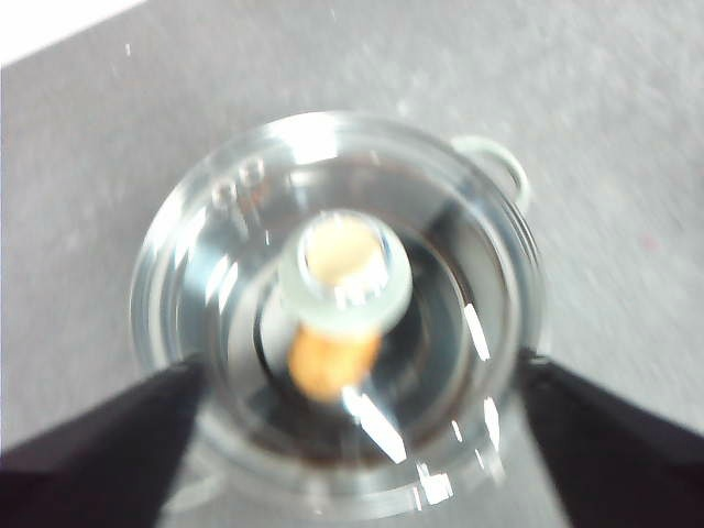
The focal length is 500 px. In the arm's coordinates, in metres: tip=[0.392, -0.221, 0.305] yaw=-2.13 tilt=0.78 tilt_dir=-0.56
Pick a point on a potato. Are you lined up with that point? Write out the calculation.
Potato: at (333, 363)
Going straight down, the gripper lands at: (360, 449)
Error right in the image ≈ -0.016 m
Error up in the image ≈ 0.038 m
Image right, in the arm's axes = (cos(yaw), sin(yaw)) = (cos(-2.13), sin(-2.13)) = (-0.531, -0.848)
Image up, in the arm's axes = (-sin(yaw), cos(yaw)) = (0.848, -0.531)
Move = error right · image right + error up · image up = -0.016 · (-0.531, -0.848) + 0.038 · (0.848, -0.531) = (0.041, -0.007) m
Goal = tip + move = (0.392, -0.221) + (0.041, -0.007) = (0.433, -0.228) m
Length of the move = √(0.041² + (-0.007)²) = 0.042 m
Lined up (within 0.02 m)? 0.042 ≥ 0.02, so no
